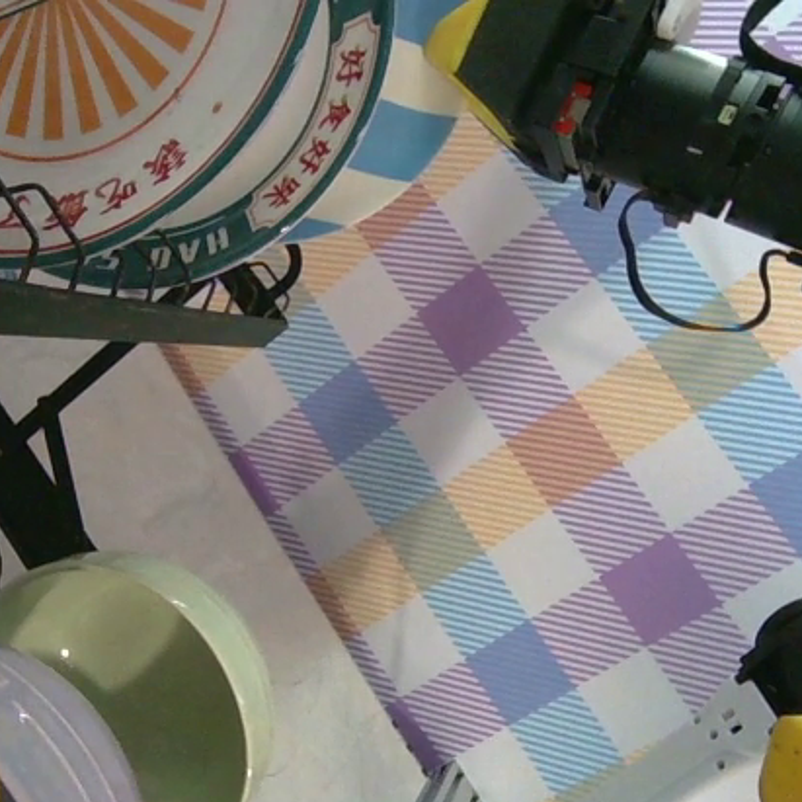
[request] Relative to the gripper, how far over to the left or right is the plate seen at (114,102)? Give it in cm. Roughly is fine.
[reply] The side offset from the fingertips to the plate seen at (114,102) works out to 8 cm to the left.
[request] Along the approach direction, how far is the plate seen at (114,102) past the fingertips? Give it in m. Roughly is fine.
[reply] The along-axis distance from the fingertips to the plate seen at (114,102) works out to 0.19 m.
